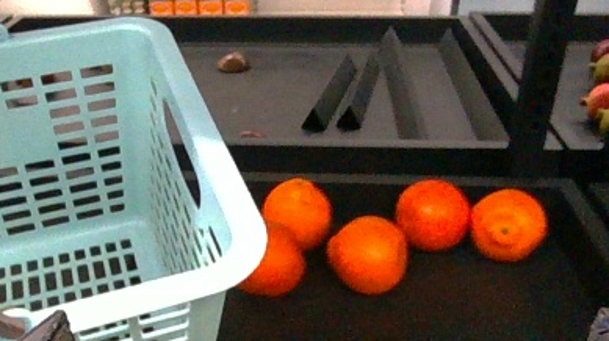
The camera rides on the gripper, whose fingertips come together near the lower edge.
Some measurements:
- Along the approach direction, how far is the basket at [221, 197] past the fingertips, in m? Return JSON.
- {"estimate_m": 0.222}
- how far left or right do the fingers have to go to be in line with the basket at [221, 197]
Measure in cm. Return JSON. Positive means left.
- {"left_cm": 3.4}
